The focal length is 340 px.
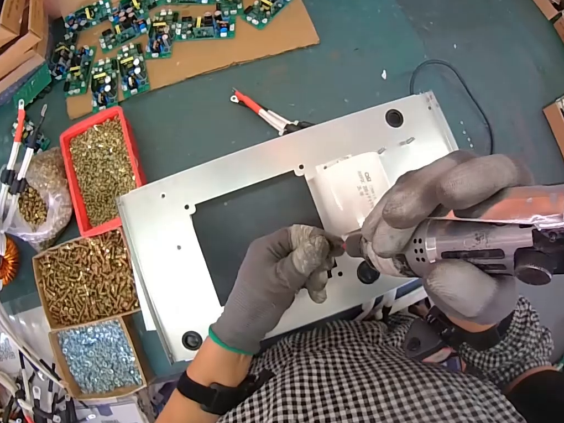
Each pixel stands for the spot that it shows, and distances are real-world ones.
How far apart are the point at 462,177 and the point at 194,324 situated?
0.36m

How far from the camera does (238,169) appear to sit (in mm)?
418

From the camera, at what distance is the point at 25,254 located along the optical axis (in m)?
0.53

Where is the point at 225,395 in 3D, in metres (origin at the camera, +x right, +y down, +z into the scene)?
(-0.054, 0.185, 0.302)

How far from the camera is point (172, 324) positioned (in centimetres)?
39.8

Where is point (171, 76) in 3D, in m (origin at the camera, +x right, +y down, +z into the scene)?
(-0.205, -0.253, 0.580)

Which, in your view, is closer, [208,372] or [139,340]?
[208,372]

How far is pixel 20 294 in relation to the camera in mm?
537

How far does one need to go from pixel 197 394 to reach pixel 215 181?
251mm

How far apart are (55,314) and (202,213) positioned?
33.4 centimetres

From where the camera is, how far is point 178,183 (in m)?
0.42

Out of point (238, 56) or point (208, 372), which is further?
point (238, 56)

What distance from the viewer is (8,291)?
0.53m

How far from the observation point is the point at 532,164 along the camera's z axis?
574mm

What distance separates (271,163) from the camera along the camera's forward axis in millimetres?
417

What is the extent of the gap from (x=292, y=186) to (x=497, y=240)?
1.437ft

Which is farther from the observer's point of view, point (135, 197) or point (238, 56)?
point (238, 56)

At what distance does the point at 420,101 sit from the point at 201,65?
15.62 inches

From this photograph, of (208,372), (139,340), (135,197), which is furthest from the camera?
(139,340)

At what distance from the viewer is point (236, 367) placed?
310 mm

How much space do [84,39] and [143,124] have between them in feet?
0.90

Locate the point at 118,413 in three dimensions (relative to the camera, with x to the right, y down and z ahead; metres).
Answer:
(-0.302, 0.394, 0.512)

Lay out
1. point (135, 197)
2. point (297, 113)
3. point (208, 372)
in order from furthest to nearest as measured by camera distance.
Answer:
point (297, 113) → point (135, 197) → point (208, 372)
